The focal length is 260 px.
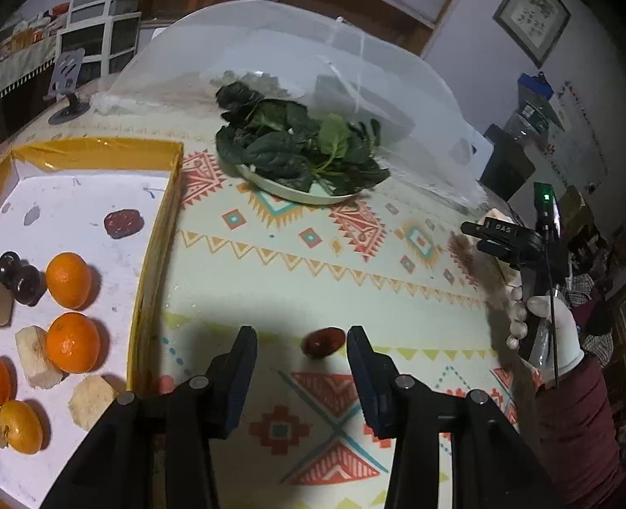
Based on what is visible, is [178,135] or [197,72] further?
[197,72]

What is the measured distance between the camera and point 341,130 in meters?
0.247

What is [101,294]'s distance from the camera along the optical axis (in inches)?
5.04

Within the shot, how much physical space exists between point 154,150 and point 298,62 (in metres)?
0.344

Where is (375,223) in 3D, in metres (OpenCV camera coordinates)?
(0.072, -0.036, 0.287)

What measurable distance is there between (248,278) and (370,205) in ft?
0.613

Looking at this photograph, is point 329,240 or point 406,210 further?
point 406,210

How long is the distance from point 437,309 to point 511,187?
160.8 centimetres

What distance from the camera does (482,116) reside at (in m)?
1.172

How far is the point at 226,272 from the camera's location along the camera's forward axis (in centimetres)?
18.1

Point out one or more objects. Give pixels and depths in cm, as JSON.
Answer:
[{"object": "yellow-rimmed box", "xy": [155, 250], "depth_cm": 13.3}, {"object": "dark red date", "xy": [324, 342], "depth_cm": 15.9}]

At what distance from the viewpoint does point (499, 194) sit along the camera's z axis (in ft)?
4.264

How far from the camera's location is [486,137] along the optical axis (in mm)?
1253

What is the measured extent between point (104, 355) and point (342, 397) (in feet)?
0.524

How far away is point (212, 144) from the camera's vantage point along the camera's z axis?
268mm

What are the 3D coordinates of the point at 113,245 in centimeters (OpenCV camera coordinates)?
(-15.0, -0.9, 15.1)

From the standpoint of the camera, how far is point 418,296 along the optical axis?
244 mm
